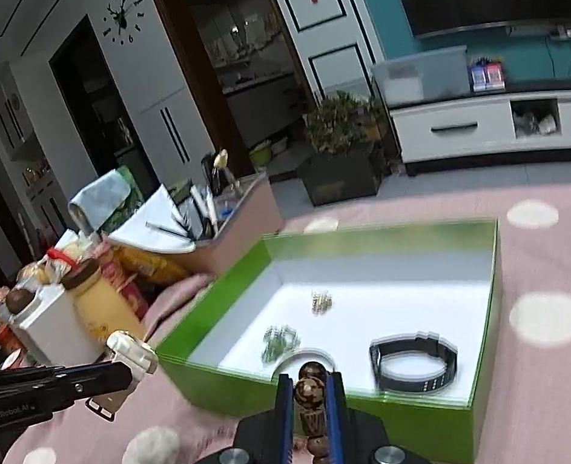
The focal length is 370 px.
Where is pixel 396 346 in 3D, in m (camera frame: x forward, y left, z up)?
(0.284, -0.090, -0.092)

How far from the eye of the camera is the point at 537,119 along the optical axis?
4.825 feet

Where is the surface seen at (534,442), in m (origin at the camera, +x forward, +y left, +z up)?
(0.173, -0.162, -0.131)

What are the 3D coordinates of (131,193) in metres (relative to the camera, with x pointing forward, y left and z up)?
(0.755, 0.331, 0.091)

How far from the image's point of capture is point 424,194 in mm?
1649

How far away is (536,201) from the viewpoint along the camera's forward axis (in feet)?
1.41

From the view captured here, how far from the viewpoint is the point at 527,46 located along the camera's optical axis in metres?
1.48

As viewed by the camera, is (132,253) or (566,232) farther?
(132,253)

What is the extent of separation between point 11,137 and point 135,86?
1916 millimetres

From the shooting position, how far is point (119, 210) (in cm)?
72.0

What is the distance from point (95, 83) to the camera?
12.147 feet

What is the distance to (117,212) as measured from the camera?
71.7 cm

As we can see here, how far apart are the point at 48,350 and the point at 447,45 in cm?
210.1

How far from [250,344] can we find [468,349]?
227mm

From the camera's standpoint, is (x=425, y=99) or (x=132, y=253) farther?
(x=425, y=99)

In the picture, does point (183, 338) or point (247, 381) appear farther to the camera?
point (183, 338)

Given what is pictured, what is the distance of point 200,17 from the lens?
3804mm

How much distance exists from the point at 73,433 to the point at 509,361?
47.7 centimetres

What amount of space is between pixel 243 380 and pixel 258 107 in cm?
349.3

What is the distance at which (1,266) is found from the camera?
12.905ft

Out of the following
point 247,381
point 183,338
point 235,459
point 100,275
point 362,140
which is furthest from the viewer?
point 362,140

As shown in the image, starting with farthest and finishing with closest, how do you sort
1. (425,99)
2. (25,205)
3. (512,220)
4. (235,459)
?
(25,205) → (425,99) → (512,220) → (235,459)

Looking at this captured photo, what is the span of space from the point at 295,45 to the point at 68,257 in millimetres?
2034
